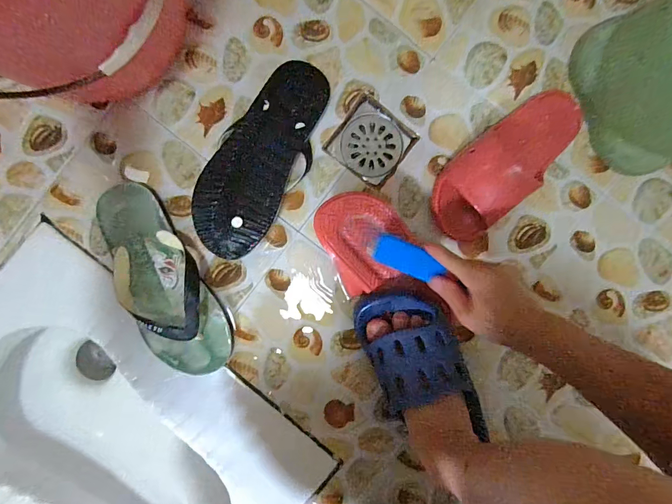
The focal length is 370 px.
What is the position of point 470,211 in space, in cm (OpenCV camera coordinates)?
(17.4, -5.3, 48.3)

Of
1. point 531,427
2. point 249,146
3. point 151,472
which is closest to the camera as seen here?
point 249,146

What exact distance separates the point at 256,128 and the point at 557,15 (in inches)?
17.22

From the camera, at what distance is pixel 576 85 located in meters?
0.506

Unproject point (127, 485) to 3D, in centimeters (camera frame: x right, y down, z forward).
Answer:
(-34.6, 38.7, 61.8)

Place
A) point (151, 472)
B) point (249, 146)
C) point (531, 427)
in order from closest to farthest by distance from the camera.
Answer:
point (249, 146) < point (531, 427) < point (151, 472)

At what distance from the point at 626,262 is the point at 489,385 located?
252mm

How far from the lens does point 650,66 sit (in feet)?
1.396

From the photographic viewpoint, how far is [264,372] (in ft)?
1.695

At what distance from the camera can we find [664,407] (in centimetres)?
32.3

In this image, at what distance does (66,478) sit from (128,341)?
0.912 feet

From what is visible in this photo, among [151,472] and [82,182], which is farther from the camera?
[151,472]

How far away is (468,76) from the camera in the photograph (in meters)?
0.509

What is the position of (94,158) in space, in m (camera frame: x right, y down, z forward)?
(-0.326, -0.126, 0.505)

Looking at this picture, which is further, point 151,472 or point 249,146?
point 151,472

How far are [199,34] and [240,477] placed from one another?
61.3cm

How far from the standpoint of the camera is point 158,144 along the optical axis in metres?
0.506

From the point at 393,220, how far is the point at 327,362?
218mm

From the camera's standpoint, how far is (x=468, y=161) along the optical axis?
49.5 cm

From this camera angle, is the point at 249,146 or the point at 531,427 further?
the point at 531,427

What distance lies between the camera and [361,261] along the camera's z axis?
47.6 cm

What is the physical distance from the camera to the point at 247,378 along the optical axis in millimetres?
514

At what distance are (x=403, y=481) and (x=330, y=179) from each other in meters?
0.425
